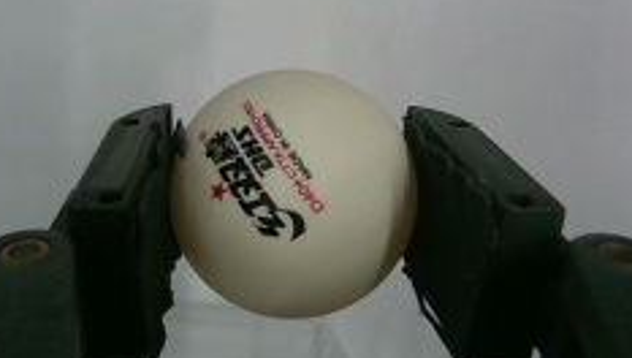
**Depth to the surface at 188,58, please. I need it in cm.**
21.5 centimeters

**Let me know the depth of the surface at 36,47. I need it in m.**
0.205 meters

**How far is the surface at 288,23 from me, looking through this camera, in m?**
0.220 meters

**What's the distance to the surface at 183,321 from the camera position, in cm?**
22.6 centimeters

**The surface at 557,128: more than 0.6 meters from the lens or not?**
no

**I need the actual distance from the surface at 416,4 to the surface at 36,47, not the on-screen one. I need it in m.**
0.145 meters

